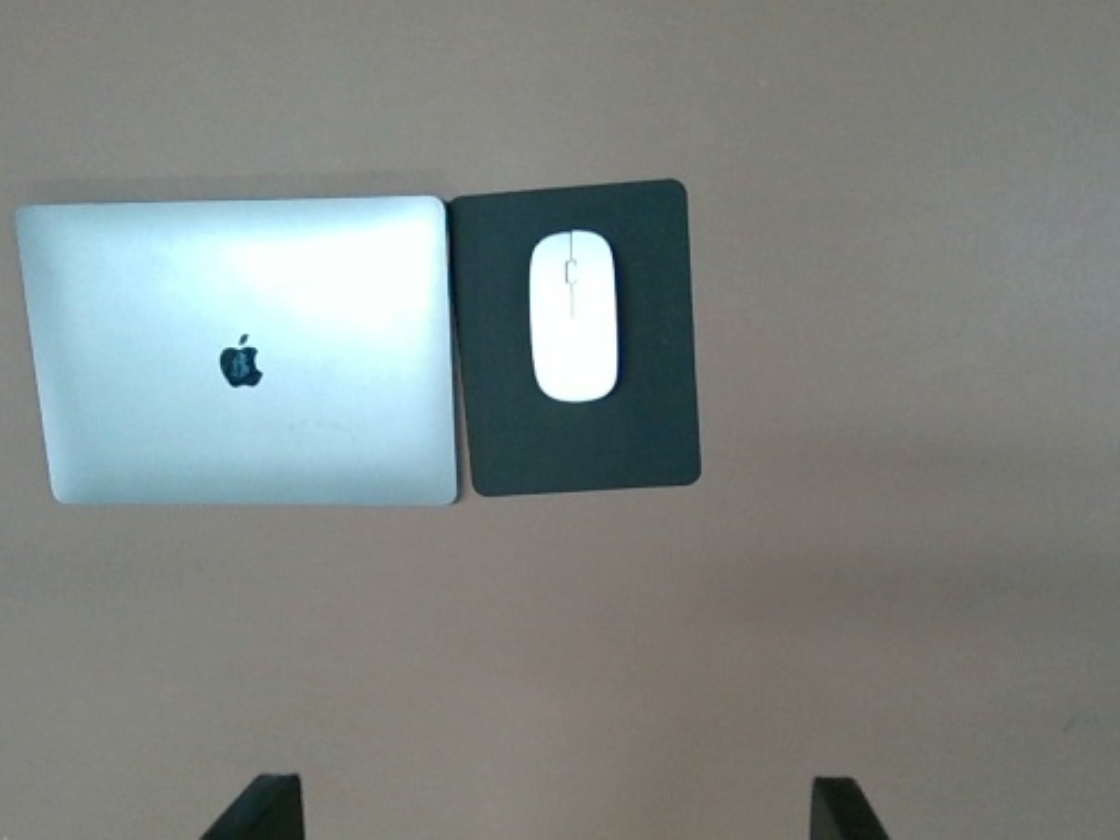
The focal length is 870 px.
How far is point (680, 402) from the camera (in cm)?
60.5
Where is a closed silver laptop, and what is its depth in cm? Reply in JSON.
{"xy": [237, 353], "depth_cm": 60.4}
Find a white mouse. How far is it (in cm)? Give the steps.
Position in the image: (573, 317)
Opposite edges: (573, 230), (573, 402)
Apparent size = 402 - 230 = 172 px
Actual size ≈ 11.5 cm
Distance from the camera = focal length * actual size / apparent size = 870 * 11.5 / 172 = 58.2 cm
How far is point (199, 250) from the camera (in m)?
0.592
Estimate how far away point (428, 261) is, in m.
0.584
